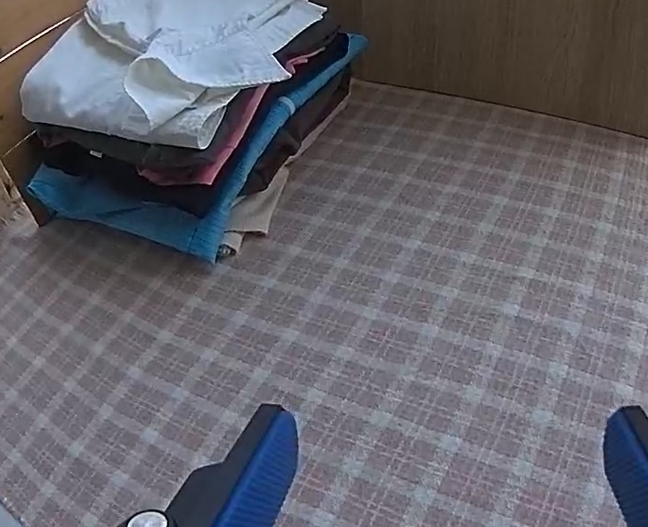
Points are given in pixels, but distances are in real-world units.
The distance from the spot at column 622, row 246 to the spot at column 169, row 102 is 0.364 meters.
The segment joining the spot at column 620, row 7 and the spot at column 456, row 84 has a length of 0.202 meters.
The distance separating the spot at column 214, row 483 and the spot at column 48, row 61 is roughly 0.495 meters.
